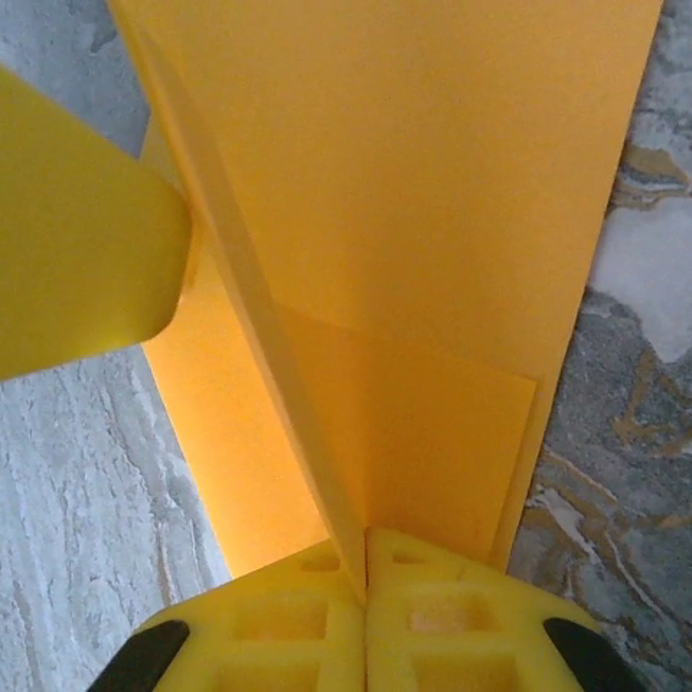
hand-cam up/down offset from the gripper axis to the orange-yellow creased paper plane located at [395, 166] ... 59 millimetres up.
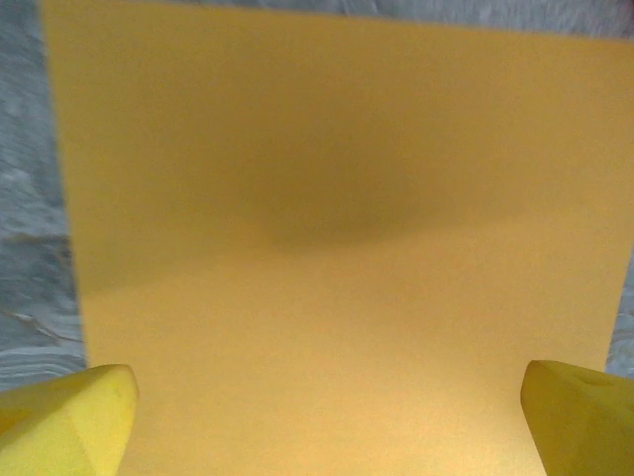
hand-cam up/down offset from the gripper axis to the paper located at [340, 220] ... 22 millimetres up.
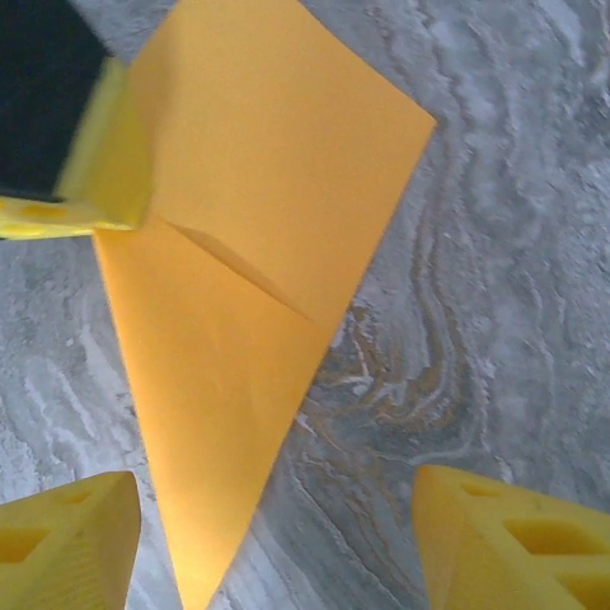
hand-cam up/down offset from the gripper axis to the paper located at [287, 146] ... 47 millimetres up.
